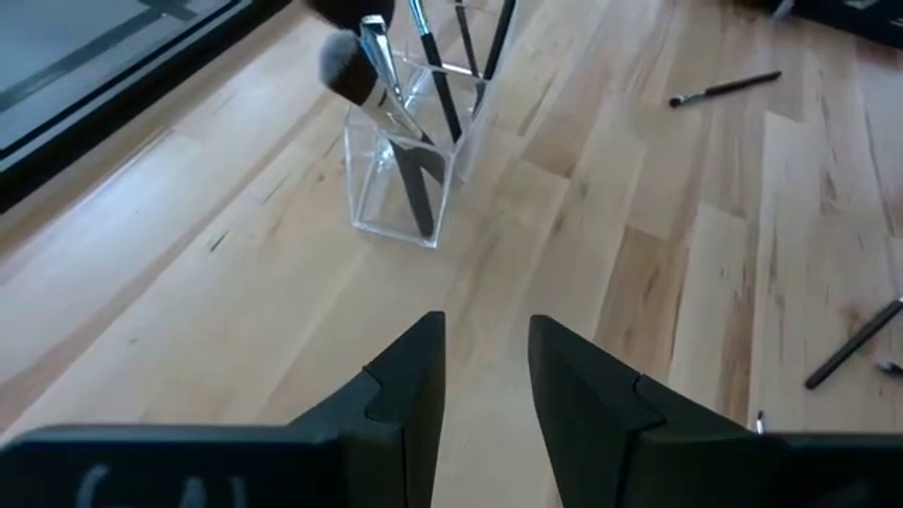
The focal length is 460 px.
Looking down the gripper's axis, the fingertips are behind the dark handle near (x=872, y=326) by 150 millimetres.
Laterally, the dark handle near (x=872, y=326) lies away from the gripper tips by 245 millimetres to the right.
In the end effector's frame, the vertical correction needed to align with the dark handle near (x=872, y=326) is 78 millimetres down.
